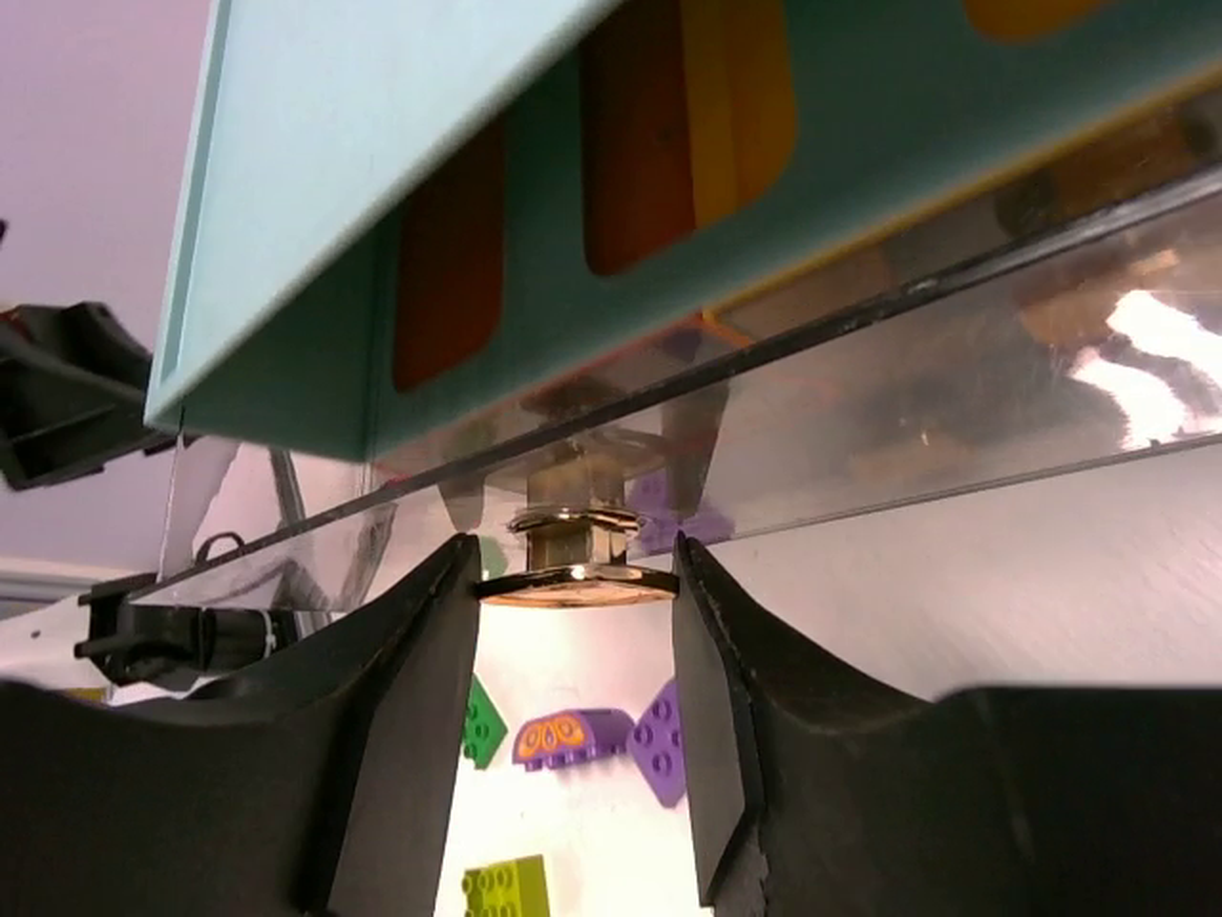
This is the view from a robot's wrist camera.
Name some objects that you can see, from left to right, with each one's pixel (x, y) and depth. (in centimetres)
teal storage box: [403, 226], 30.2 cm
purple toy block: [571, 736], 36.1 cm
purple toy block: [655, 742], 33.8 cm

